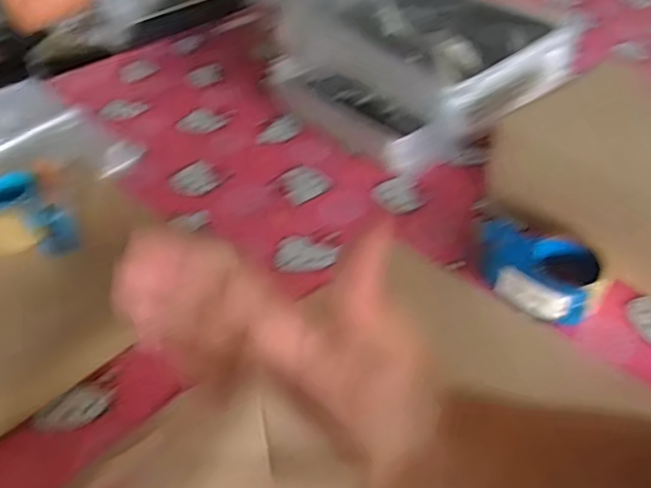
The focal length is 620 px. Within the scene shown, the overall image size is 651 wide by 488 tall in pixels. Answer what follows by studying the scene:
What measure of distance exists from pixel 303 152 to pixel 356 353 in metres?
0.800

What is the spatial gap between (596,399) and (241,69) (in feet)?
2.862

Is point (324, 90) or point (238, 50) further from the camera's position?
point (238, 50)

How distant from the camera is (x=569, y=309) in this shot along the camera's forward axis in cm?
67.0

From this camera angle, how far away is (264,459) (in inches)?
9.37

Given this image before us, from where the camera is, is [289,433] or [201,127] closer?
[289,433]

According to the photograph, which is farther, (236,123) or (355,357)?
(236,123)

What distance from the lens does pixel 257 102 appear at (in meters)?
1.098

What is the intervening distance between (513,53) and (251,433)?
841 mm

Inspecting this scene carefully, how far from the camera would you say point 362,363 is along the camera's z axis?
23.6cm

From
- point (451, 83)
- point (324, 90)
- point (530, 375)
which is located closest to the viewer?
point (530, 375)

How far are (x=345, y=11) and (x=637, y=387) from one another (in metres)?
0.751

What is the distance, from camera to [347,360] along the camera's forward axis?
0.240m

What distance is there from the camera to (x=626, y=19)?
139.1cm

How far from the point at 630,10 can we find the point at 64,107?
1212 mm

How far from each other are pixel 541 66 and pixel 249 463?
899mm

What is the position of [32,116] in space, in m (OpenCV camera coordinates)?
(-0.509, -0.223, 1.105)

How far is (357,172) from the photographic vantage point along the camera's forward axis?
0.958m

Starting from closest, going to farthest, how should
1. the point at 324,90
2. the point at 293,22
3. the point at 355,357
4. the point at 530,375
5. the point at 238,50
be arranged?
the point at 355,357, the point at 530,375, the point at 324,90, the point at 293,22, the point at 238,50

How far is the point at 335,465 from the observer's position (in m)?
0.254

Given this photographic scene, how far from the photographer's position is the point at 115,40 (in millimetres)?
1438

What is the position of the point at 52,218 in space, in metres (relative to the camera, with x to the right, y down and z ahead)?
(-0.346, -0.032, 0.804)

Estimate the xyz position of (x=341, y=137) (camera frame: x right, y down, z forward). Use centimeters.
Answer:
(2.5, -16.7, 97.3)
